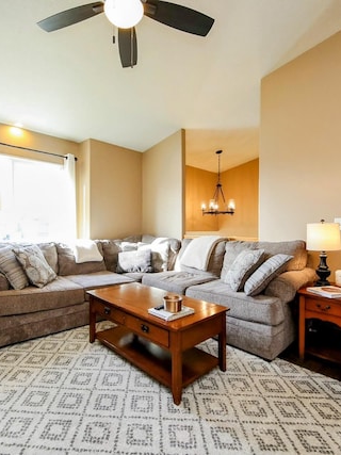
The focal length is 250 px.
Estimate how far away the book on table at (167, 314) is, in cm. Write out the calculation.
Edge pixels: (147, 311), (194, 312)
True span ≈ 34.1 cm
Apparent span = √((194 - 147)² + (312 - 311)²) = 47 px
Depth = focal length · true span / apparent span = 250 · 34.1 / 47 = 181.4 cm
